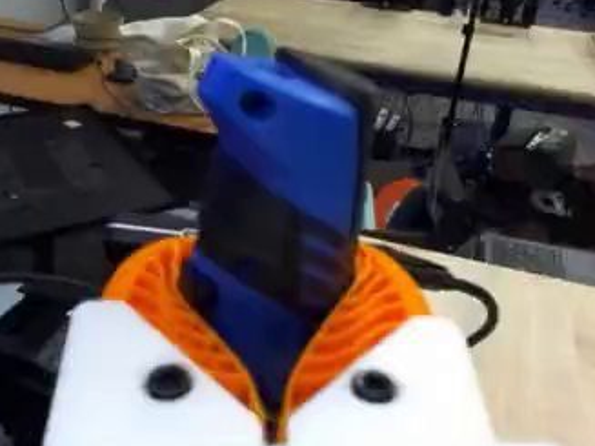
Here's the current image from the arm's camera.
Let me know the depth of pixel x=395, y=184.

Around 105 centimeters.

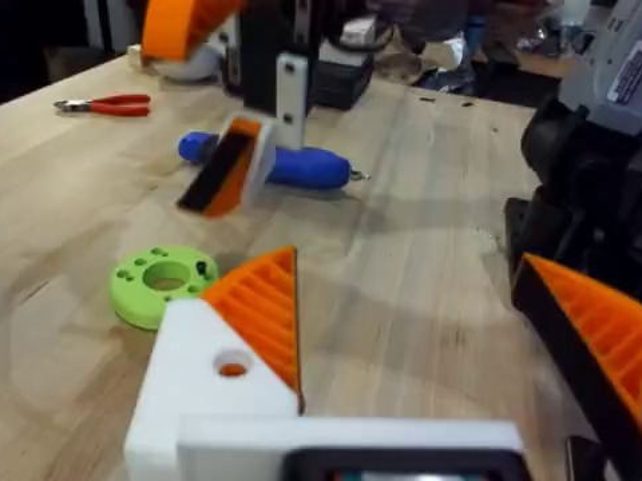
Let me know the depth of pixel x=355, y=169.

Around 63 centimeters.

